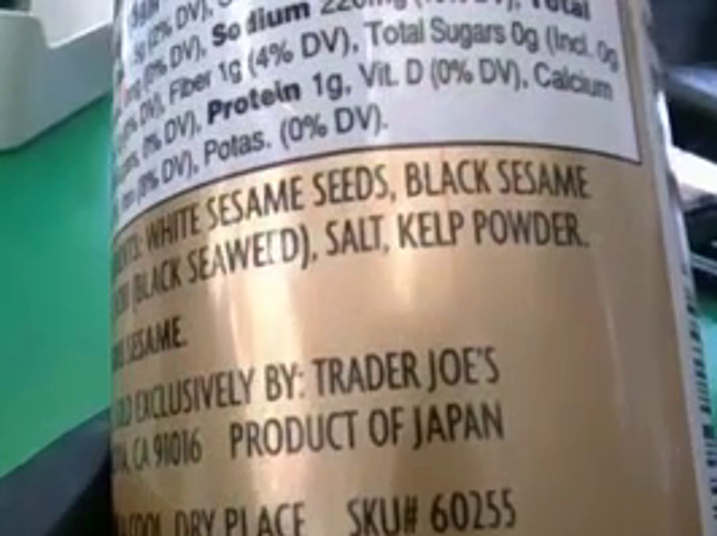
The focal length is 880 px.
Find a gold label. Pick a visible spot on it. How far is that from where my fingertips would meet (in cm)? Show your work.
Where the fingertips would meet: pixel (369, 448), depth ≈ 11.0 cm
Gold label: pixel (392, 262), depth ≈ 6.8 cm
Ahead = object depth - fingertip depth = 6.8 - 11.0 = -4.2 cm
Right of the fingertips ≈ -0.2 cm
Down from the fingertips ≈ -2.2 cm
Distance = √(ahead² + right² + down²) = √((-4.2)² + (-0.2)² + (-2.2)²) = 4.7 cm
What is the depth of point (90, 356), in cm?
35.7
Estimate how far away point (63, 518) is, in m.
0.07
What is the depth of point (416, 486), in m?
0.07
